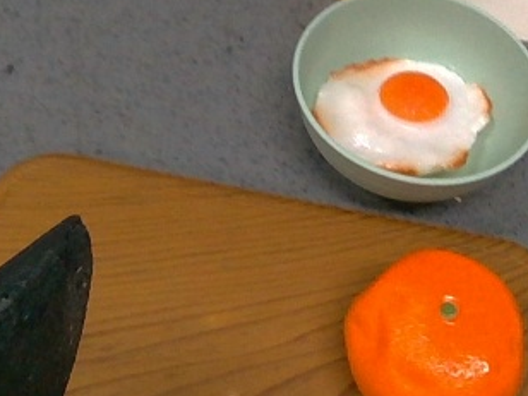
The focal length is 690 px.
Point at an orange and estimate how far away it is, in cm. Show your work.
Location: (434, 340)
Edge pixels: (345, 343), (523, 343)
Span in the image = 523 - 345 = 178 px
Physical span ≈ 7.2 cm
Distance from the camera = focal length · physical span / span in the image = 690 · 7.2 / 178 = 27.9 cm
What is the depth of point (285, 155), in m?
0.40
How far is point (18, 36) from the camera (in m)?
0.44
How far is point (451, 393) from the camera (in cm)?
26.0
